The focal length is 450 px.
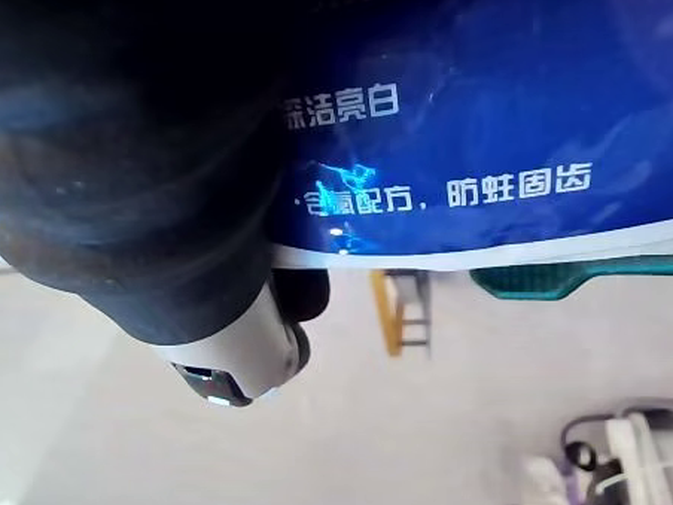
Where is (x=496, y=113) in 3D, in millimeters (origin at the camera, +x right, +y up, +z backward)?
(26, 22, -71)

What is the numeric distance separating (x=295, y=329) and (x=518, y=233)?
0.200 ft

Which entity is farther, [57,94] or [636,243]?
[636,243]

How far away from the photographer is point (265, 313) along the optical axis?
93 mm

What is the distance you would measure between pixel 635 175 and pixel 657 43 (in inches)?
0.76

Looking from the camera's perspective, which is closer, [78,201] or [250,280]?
[78,201]

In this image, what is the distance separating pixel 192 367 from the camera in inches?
3.72

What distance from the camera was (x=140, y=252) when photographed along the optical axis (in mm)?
64

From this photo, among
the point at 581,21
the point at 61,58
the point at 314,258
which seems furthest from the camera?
the point at 314,258

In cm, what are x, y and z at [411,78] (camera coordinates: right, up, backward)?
(1.2, 2.8, -7.1)

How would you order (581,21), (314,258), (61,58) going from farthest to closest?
(314,258)
(581,21)
(61,58)

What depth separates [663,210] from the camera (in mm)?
66

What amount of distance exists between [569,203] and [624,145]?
0.01 metres

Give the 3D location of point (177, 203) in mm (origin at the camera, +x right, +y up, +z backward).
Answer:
(-21, 7, -61)

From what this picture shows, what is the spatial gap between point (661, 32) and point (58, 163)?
0.08m

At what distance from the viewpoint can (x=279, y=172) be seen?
7.9 centimetres

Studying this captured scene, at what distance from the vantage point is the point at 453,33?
68 mm

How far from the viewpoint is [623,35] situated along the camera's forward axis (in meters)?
0.06

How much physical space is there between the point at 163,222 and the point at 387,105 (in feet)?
0.13

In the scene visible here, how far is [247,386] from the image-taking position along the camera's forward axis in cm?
10.4

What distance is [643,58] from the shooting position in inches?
2.56

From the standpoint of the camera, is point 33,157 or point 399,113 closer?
point 33,157

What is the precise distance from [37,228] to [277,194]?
3.6 cm
